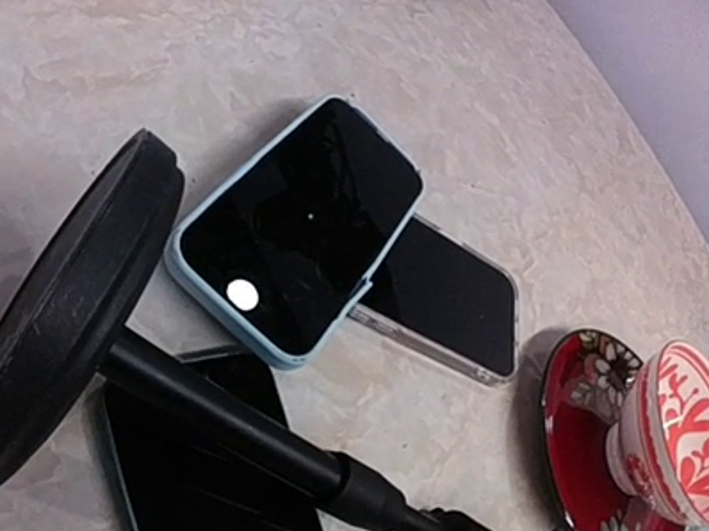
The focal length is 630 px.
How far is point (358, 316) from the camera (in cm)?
29.4
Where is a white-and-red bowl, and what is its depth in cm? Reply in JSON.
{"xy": [699, 455], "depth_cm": 35.1}
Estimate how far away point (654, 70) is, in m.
0.695
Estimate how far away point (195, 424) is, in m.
0.186
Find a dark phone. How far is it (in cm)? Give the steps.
Position in the image: (300, 228)
Endpoints: (249, 166), (365, 275)
Apparent span = sqrt((365 - 249)^2 + (275 - 166)^2) = 159 px
True span: about 7.1 cm
Depth = focal length * true span / apparent span = 630 * 7.1 / 159 = 28.1 cm
